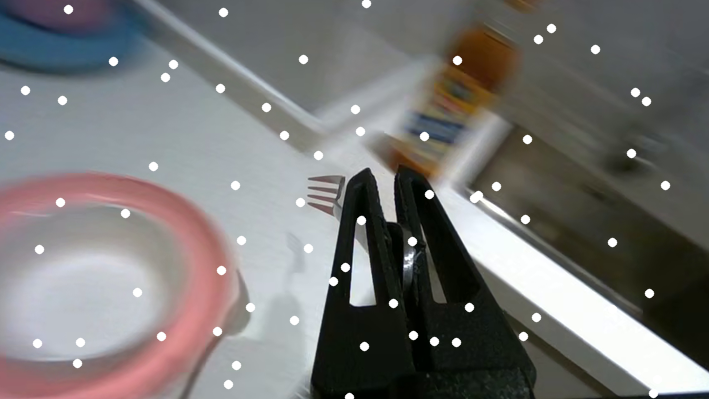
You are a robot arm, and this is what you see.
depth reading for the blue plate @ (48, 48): 0.46 meters
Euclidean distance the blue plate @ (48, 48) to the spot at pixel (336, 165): 0.35 meters
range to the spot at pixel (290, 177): 0.46 meters
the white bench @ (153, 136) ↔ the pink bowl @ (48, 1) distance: 0.21 meters
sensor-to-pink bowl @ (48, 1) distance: 0.47 meters
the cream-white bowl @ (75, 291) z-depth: 0.29 meters
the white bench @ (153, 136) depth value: 0.44 meters
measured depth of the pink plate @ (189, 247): 0.33 meters
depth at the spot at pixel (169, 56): 0.55 meters
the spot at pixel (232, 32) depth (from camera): 0.52 meters
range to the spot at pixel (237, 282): 0.35 meters
